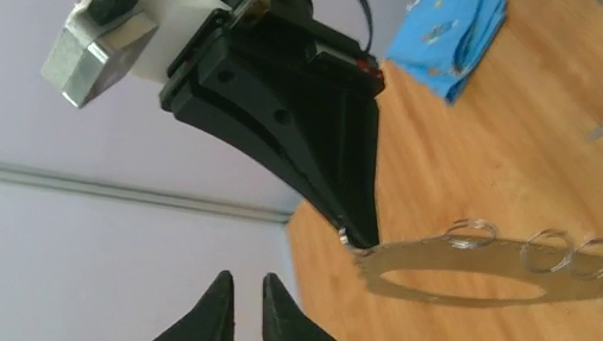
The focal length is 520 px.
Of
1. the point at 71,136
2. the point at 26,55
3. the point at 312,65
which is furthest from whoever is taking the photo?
the point at 71,136

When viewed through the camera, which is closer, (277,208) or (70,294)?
(70,294)

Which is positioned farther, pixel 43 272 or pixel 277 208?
pixel 277 208

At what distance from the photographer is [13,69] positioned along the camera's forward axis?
85.3 cm

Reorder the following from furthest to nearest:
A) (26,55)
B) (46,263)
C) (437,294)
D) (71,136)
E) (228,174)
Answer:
1. (228,174)
2. (71,136)
3. (46,263)
4. (26,55)
5. (437,294)

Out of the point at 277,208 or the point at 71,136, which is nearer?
the point at 71,136

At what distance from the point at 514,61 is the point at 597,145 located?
0.524 ft

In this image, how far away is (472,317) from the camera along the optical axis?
594 millimetres

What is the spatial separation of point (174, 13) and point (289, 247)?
3.080 ft

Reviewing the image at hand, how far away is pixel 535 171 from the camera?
55.7 centimetres

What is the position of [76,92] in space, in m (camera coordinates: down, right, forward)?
(-0.035, -0.099, 0.220)

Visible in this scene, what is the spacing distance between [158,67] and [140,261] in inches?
31.54

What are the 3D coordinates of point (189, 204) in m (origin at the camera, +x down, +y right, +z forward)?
(0.076, -0.249, 1.118)

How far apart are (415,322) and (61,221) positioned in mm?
699

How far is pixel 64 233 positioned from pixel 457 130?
735mm

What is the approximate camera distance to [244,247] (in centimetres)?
111.1

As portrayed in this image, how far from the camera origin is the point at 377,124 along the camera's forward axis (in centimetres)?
28.4

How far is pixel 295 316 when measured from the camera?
0.107 metres

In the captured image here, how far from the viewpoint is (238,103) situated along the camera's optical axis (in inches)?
9.53

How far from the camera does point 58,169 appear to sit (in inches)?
40.00

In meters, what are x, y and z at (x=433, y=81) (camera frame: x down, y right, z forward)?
(-0.120, 0.177, 0.734)

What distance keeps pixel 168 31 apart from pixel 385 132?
637 mm

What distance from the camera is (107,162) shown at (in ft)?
3.362
